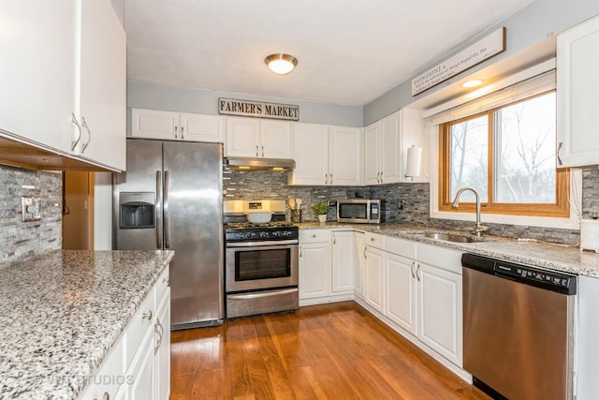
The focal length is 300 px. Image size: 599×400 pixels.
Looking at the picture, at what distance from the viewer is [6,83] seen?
26.9 inches

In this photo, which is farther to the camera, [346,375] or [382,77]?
[382,77]

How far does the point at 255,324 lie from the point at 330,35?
256 centimetres

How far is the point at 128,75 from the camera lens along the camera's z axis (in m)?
2.90

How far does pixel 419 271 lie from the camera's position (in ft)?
7.70

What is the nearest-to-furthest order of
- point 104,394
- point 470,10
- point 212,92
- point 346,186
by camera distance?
point 104,394
point 470,10
point 212,92
point 346,186

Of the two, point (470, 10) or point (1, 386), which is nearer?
point (1, 386)

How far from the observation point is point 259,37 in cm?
224

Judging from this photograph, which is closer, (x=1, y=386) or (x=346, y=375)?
(x=1, y=386)

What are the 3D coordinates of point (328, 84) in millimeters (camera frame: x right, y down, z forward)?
(309, -1208, 3168)

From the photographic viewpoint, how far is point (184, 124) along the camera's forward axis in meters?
3.15

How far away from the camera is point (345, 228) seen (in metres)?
3.41

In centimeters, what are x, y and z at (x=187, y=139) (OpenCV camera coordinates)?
(-117, -64, 316)

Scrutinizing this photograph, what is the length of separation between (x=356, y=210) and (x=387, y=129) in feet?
3.28

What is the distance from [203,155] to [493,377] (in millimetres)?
2725

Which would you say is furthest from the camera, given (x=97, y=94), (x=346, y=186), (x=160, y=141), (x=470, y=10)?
(x=346, y=186)

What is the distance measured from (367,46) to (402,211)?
1.92 meters

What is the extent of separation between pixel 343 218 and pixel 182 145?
2.02 m

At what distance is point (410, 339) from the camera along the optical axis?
2.50 m

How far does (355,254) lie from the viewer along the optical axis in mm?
3418

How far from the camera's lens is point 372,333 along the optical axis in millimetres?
2652

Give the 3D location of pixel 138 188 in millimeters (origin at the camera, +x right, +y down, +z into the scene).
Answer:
(-1432, -100, 2695)

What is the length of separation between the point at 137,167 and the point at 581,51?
3.14m
